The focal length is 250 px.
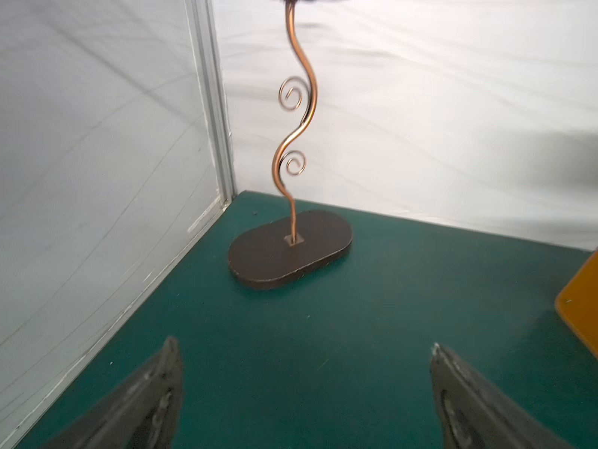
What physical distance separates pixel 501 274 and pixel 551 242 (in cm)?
19.5

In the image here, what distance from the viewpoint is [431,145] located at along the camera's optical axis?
44.1 cm

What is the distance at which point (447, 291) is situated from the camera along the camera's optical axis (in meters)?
0.358

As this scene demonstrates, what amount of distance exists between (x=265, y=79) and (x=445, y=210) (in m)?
0.422

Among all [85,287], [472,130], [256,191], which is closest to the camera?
[85,287]

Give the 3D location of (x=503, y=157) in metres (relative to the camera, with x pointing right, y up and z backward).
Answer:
(0.353, 0.108, -0.419)

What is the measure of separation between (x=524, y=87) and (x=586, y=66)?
69 millimetres

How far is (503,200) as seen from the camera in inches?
17.84

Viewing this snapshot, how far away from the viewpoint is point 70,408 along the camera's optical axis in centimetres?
25.4

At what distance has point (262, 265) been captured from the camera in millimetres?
373

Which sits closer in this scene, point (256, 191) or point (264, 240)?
point (264, 240)

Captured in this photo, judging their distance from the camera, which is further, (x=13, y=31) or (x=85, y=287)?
(x=85, y=287)

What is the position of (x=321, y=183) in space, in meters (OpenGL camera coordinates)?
(0.050, 0.085, -0.544)

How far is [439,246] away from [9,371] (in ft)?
1.853

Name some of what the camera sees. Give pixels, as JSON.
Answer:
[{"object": "curly wire stand", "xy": [291, 249]}]

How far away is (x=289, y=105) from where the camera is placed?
47.5 cm

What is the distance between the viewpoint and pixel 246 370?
0.280 metres

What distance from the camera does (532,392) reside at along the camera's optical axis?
25.8cm
